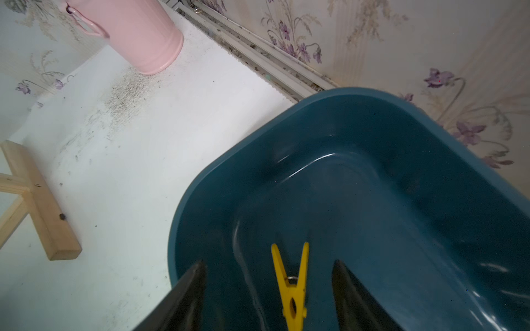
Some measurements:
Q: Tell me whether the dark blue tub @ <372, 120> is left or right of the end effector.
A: Right.
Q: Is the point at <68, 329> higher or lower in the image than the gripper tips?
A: Lower.
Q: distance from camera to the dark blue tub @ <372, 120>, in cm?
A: 12.7 cm.
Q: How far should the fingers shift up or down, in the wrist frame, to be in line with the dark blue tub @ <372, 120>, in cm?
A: Up 5.6 cm.
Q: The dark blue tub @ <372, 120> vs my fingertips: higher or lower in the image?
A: Higher.
